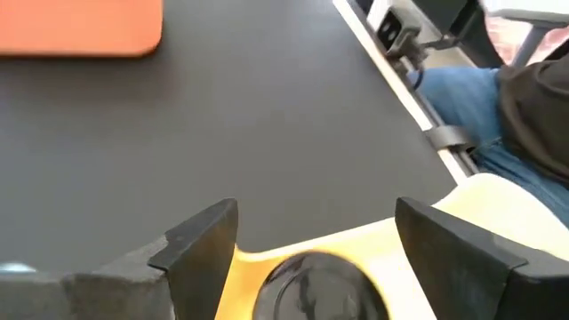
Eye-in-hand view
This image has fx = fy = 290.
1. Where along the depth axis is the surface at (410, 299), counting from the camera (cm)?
19.3
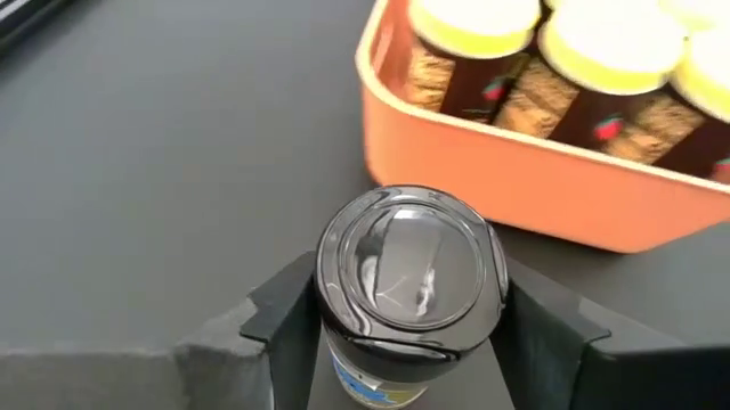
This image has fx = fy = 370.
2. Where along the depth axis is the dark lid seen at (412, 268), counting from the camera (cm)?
8.3
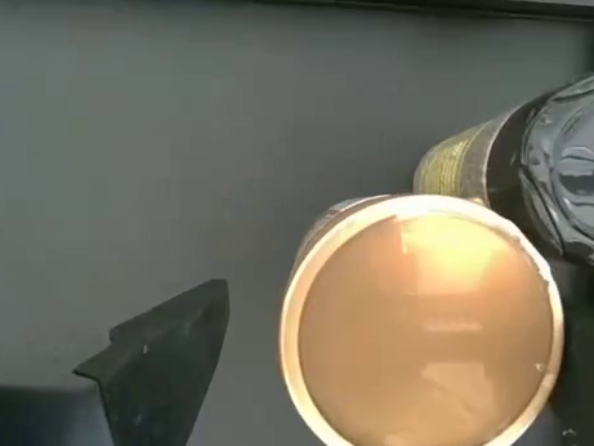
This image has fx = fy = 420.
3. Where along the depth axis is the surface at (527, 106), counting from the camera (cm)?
9.4
